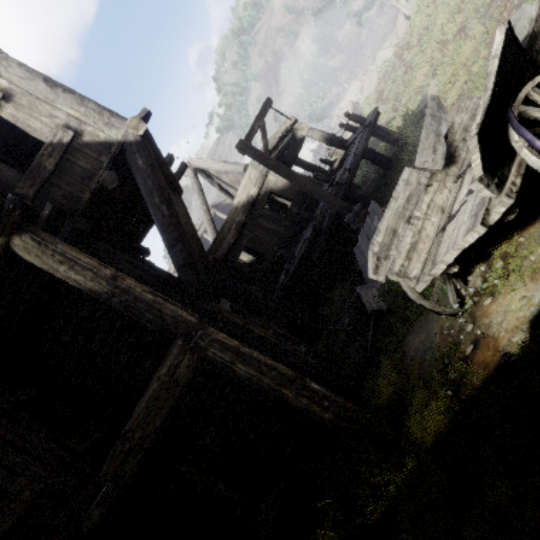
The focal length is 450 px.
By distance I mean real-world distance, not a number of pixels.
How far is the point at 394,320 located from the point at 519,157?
4129mm

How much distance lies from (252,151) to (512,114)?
9682mm

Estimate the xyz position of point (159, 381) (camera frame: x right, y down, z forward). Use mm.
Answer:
(-1388, 1424, 5545)

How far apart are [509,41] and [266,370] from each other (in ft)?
13.2

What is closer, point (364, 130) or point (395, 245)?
point (395, 245)

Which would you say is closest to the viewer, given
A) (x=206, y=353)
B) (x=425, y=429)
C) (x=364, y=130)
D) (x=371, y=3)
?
(x=425, y=429)

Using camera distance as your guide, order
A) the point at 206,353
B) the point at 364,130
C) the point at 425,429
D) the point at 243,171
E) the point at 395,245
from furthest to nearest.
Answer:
the point at 243,171 → the point at 364,130 → the point at 206,353 → the point at 395,245 → the point at 425,429

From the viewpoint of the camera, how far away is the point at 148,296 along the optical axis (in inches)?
226

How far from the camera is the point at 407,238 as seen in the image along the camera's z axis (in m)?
5.16

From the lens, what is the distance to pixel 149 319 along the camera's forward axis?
565cm

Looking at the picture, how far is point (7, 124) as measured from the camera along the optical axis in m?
9.36

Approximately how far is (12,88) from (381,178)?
47.7ft

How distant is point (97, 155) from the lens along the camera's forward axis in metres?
8.14

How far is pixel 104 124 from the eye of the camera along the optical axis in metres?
8.09

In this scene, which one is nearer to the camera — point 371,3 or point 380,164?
point 380,164

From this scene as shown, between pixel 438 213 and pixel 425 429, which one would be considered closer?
pixel 425 429

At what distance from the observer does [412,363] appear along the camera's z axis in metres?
5.61

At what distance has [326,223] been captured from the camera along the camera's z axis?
52.2ft

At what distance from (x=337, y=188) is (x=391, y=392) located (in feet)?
38.3

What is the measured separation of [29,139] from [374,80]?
3116 cm

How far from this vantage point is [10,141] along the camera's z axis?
9.82 metres

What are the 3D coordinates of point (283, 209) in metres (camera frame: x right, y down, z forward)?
(0.64, -2.78, 22.91)

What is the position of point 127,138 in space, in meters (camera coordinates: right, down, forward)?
(-2.45, -2.17, 8.09)
